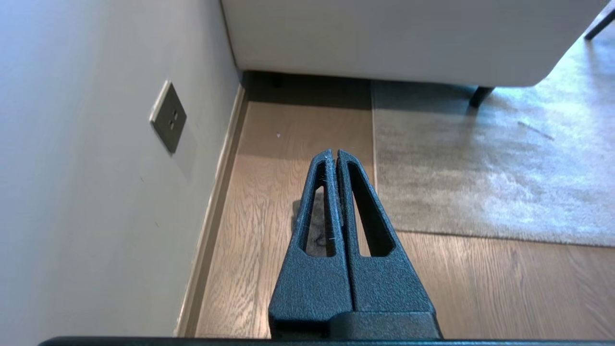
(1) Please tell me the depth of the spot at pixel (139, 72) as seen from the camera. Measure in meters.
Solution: 0.418 meters
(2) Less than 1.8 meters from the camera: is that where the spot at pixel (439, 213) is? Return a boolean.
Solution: true
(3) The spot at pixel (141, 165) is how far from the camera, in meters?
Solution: 0.441 meters
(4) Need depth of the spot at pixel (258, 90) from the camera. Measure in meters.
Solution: 1.031 meters
